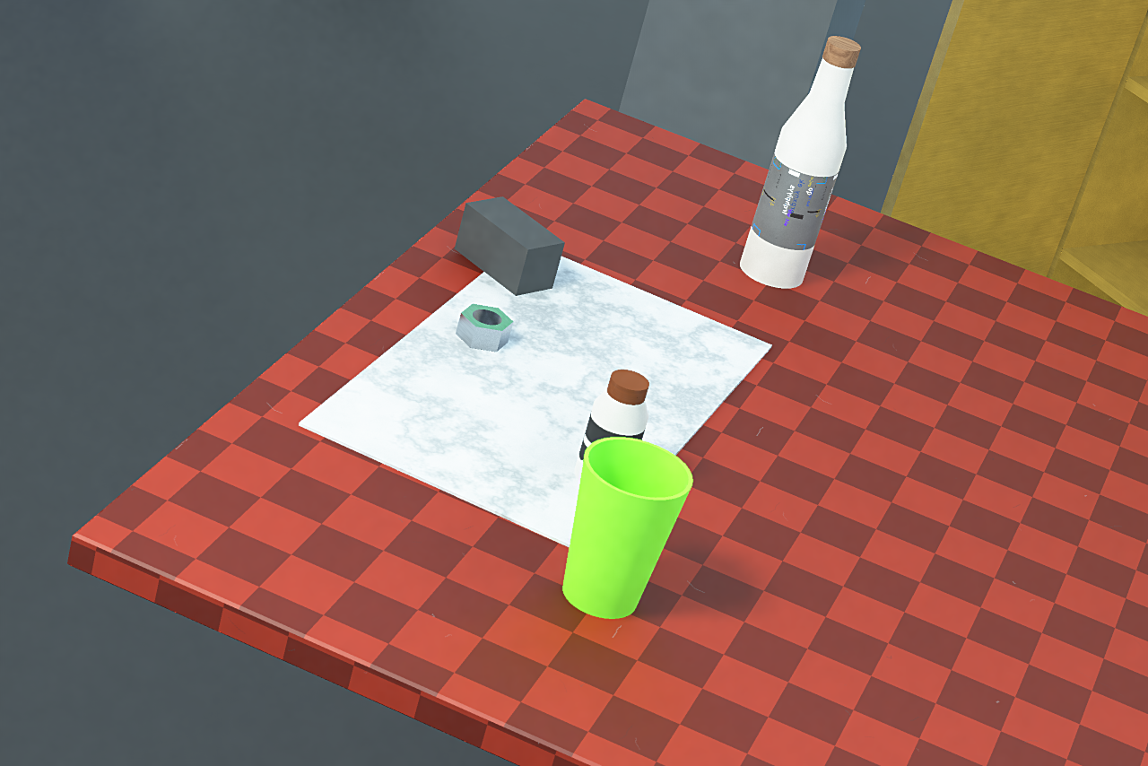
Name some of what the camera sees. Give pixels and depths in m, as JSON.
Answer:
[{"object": "block", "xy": [509, 246], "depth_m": 2.215}, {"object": "nut", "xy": [484, 327], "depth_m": 2.116}]

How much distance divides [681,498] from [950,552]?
1.086 ft

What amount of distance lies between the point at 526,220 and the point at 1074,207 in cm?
99.7

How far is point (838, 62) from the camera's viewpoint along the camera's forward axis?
89.45 inches

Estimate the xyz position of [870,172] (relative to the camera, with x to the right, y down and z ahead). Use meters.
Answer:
(0.488, -0.346, 4.290)

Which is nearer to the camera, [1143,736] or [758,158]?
[1143,736]

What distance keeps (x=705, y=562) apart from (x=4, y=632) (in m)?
1.029

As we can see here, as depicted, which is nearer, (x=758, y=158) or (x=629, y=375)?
(x=629, y=375)

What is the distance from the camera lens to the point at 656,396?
2.131 metres

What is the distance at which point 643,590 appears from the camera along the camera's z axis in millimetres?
1848

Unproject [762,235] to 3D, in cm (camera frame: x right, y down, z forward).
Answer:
(17.0, -13.3, 234.9)

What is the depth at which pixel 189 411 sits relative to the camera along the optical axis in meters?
3.148

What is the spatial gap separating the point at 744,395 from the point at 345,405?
1.192ft

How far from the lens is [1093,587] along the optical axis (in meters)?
2.043

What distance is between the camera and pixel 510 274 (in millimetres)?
2221

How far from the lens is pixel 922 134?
2737 mm

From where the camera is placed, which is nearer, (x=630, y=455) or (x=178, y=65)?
(x=630, y=455)

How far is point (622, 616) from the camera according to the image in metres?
1.846
